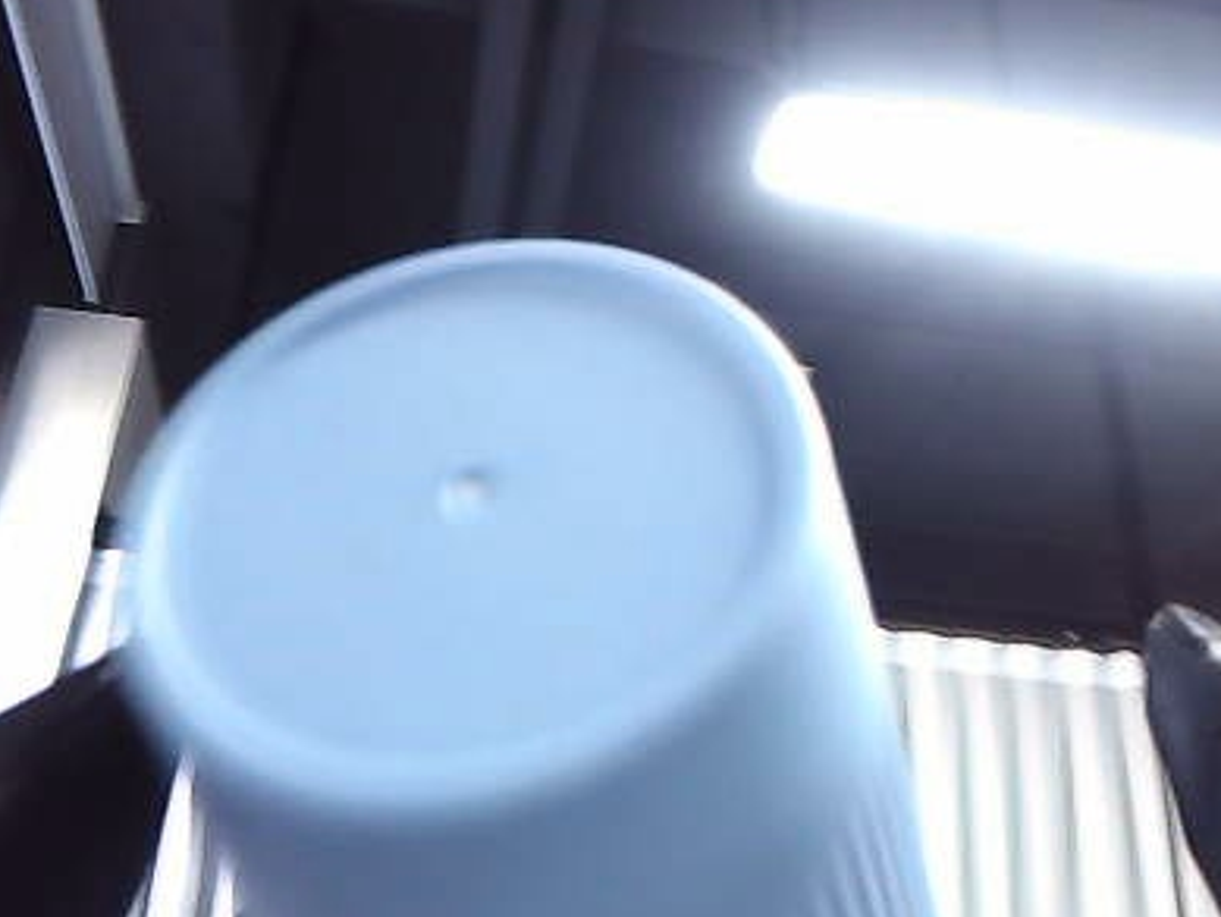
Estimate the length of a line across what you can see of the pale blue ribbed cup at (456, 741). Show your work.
True size ≈ 4.7 cm
Endpoints: (206, 799), (873, 645)
Apparent size = sqrt((873 - 206)^2 + (799 - 645)^2) = 685 px
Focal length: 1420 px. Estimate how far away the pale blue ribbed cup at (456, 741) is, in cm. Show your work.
Depth = focal length * true size / apparent size = 1420 * 4.7 / 685 = 9.7 cm
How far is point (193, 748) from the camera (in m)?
0.09
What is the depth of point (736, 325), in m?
0.11
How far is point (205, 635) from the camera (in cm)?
9.6
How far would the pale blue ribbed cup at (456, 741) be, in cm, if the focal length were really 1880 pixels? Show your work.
Depth = focal length * true size / apparent size = 1880 * 4.7 / 685 = 12.9 cm
